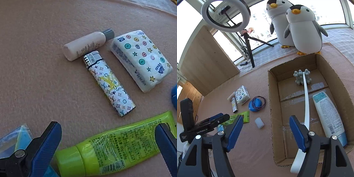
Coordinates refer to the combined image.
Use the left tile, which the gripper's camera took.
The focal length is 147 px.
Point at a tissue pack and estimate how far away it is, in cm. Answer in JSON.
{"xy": [141, 59], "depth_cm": 16.7}
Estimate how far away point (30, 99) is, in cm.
13.3
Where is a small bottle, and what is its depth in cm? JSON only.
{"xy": [88, 44], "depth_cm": 16.3}
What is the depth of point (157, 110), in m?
0.180
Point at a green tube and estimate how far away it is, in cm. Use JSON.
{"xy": [114, 152], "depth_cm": 12.7}
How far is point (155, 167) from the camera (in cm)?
14.5
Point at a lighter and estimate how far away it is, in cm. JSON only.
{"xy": [109, 85], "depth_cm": 15.9}
